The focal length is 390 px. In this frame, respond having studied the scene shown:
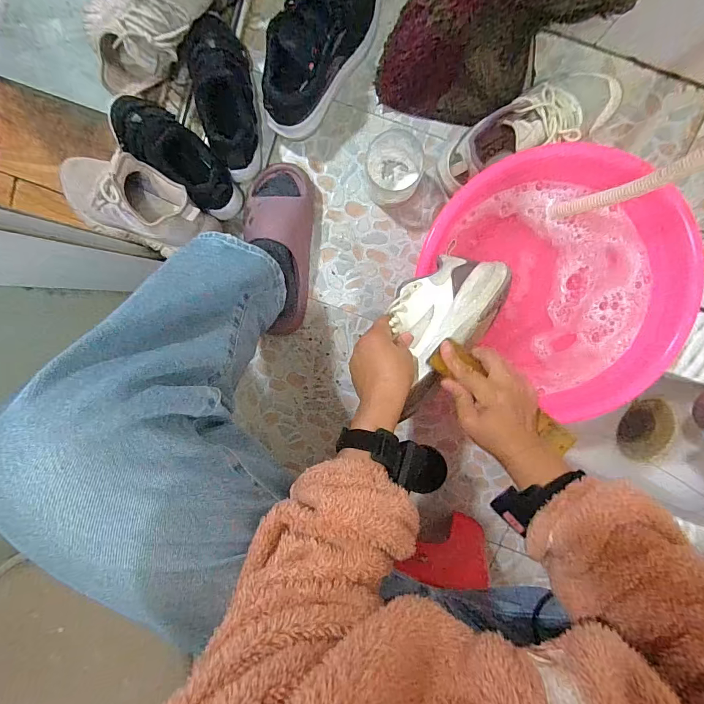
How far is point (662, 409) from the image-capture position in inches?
33.16

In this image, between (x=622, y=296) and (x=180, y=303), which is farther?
(x=622, y=296)

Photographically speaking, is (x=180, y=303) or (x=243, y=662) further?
(x=180, y=303)

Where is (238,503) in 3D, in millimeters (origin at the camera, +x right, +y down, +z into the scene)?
(-94, 125, 318)

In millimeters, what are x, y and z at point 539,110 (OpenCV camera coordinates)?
(239, -309, 524)

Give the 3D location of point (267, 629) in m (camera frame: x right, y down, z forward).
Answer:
(-0.053, 0.173, 0.238)

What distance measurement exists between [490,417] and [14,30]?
0.929 m

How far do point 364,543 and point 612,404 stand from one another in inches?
18.22

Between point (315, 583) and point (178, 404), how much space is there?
17.1 centimetres

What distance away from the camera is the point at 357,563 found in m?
0.305

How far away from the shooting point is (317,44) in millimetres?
528

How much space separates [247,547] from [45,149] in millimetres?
740

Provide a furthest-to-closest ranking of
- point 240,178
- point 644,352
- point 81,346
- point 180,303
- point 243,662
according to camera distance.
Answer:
point 240,178 → point 644,352 → point 180,303 → point 81,346 → point 243,662

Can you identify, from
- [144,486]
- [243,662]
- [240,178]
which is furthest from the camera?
[240,178]

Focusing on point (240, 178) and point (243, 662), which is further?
point (240, 178)

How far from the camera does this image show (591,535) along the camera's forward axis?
0.331 m

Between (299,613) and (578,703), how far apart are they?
169mm

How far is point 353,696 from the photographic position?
183 mm

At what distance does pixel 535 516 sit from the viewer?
37.5 cm

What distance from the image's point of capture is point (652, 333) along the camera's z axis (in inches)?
22.14

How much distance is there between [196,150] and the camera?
556mm

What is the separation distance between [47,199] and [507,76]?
75.1 cm

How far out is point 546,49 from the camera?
0.603m
